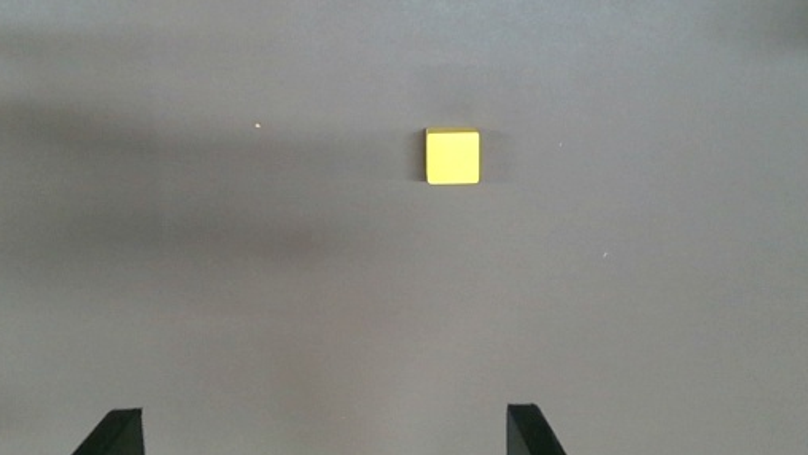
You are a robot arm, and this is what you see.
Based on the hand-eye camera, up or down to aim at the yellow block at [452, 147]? Up
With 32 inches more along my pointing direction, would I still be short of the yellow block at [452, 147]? No
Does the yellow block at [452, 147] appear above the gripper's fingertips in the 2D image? Yes
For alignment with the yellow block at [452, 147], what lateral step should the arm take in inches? Right 3.8 inches
